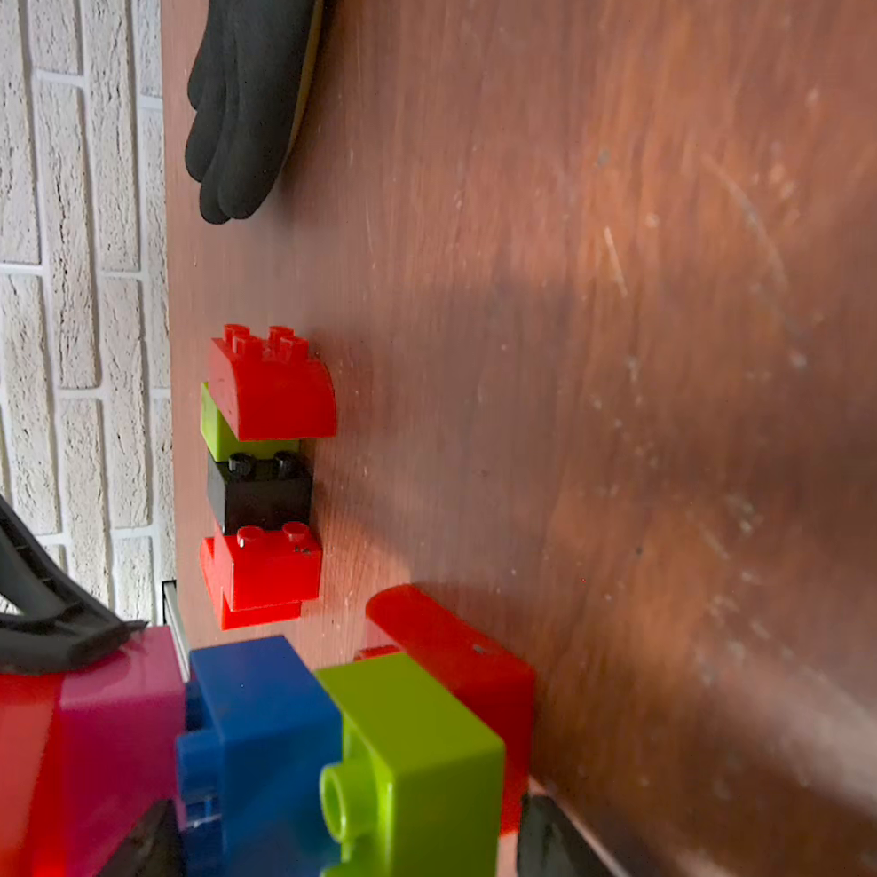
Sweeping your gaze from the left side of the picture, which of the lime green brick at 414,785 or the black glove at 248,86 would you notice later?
the lime green brick
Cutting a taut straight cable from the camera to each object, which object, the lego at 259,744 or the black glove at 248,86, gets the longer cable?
the black glove
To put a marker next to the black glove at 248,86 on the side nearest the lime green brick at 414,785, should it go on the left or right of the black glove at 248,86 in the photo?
right
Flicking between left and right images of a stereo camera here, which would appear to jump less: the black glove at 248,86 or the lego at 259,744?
the black glove
